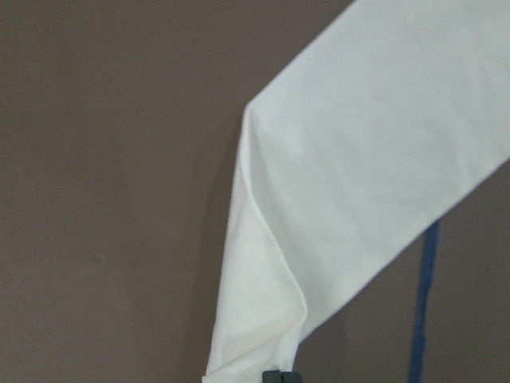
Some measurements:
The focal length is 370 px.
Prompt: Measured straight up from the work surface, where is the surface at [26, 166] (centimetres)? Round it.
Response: approx. 0 cm

